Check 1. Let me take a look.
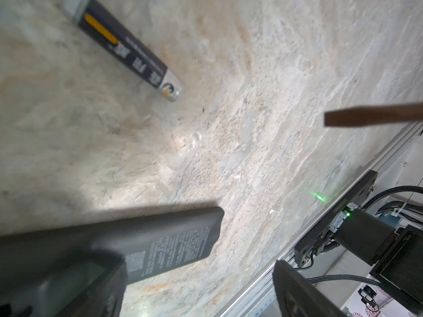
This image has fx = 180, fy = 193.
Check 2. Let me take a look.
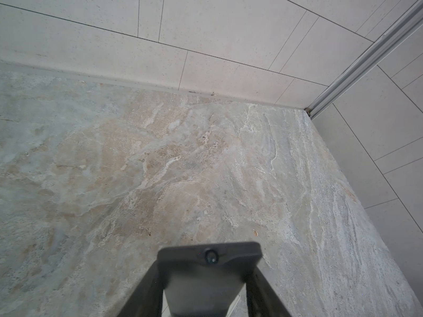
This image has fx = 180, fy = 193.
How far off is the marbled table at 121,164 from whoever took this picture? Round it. Approximately 27 centimetres.
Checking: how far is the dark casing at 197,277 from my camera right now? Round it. 8 centimetres or so.
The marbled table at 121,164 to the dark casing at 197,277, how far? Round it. approx 24 centimetres
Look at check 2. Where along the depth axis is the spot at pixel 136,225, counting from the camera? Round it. Approximately 23 centimetres.
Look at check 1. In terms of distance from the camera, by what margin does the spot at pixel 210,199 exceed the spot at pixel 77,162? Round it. It's 6 centimetres farther away.
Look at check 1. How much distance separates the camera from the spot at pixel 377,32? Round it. Roughly 16 centimetres from the viewpoint.
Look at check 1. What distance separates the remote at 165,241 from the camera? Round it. 10 centimetres.
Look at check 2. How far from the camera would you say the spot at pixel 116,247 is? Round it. The camera is 21 centimetres from the spot at pixel 116,247.
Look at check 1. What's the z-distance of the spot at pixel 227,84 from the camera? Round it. Close to 10 centimetres.
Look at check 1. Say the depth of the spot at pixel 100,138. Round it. Somewhere near 7 centimetres.
